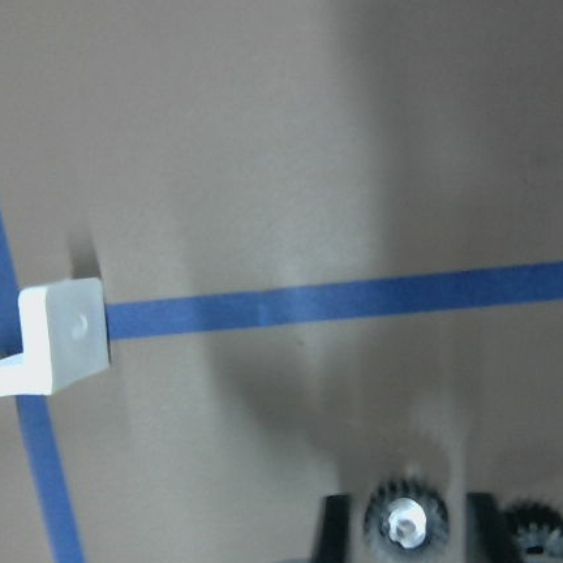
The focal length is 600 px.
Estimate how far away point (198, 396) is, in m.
0.169
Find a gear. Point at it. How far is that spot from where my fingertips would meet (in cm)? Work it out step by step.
Where the fingertips would meet: at (408, 531), depth ≈ 16.0 cm
Gear: at (405, 518), depth ≈ 17.0 cm
Ahead = object depth - fingertip depth = 17.0 - 16.0 = 1.0 cm
Right of the fingertips ≈ 0.0 cm
Down from the fingertips ≈ 0.0 cm
Total distance = √(ahead² + right² + down²) = √(1.0² + 0.0² + 0.0²) = 1.0 cm
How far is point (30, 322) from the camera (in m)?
0.140
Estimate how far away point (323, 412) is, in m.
0.167
